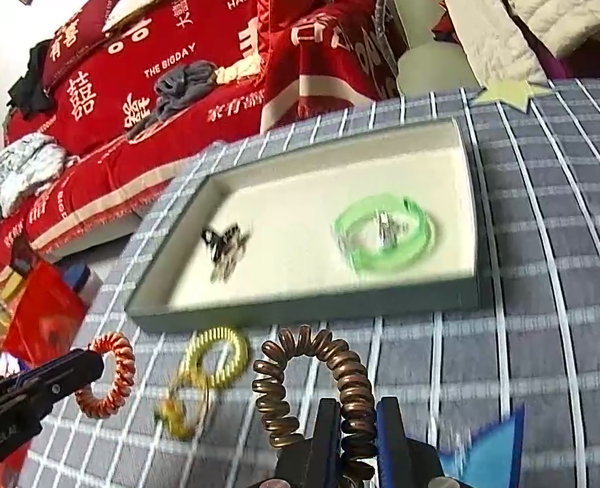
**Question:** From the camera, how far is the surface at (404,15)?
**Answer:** 1062 mm

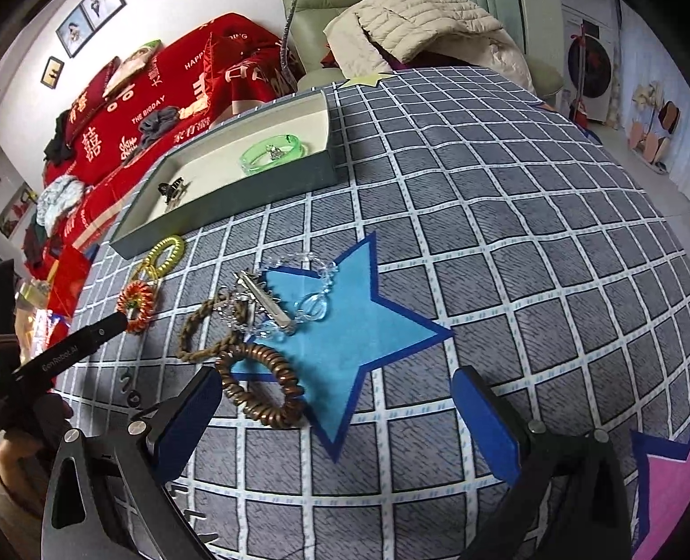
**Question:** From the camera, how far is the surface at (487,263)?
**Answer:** 152 mm

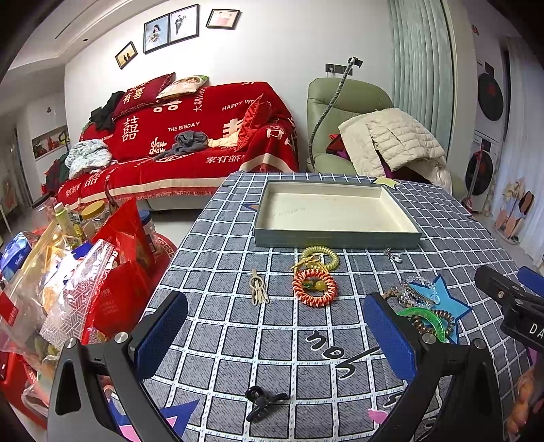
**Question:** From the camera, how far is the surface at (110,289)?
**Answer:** 281 mm

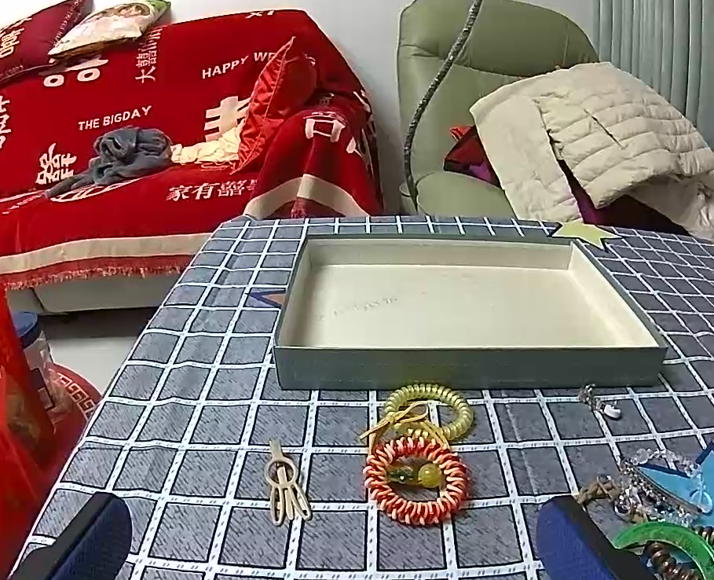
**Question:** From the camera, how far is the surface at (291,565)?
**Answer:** 204 mm

